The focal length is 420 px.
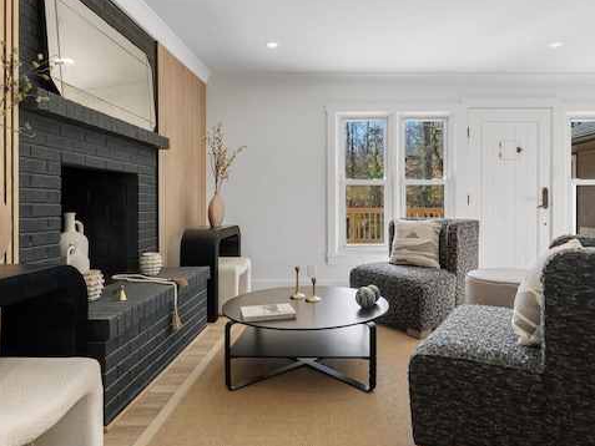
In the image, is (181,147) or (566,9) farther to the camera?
(181,147)

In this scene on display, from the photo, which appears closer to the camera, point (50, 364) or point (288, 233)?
point (50, 364)

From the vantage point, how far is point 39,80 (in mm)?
2169

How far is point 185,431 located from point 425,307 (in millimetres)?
1844

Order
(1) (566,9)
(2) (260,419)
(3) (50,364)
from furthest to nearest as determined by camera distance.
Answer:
1. (1) (566,9)
2. (2) (260,419)
3. (3) (50,364)

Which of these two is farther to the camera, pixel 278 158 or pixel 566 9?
pixel 278 158

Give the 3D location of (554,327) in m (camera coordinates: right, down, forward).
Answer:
(0.85, 0.34, 1.36)

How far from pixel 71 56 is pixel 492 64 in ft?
12.3

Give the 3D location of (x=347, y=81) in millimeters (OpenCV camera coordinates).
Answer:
(561, -1582, 4636)

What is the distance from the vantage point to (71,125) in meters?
2.36

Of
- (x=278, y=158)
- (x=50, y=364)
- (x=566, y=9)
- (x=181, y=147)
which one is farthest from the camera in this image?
(x=278, y=158)

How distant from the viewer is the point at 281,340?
258 cm

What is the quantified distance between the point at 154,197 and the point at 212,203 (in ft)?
2.12

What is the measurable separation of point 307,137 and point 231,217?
1231mm

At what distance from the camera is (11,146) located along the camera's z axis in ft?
6.51

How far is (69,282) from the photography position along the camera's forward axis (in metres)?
1.64

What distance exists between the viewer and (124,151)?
9.63 feet

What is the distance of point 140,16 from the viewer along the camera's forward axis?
3079mm

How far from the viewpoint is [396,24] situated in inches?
127

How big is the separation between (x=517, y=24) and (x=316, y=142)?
225 centimetres

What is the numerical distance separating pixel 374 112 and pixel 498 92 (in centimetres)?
141

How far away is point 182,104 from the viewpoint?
4.01 meters

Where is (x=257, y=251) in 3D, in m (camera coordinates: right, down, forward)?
(-0.44, 0.31, 4.80)
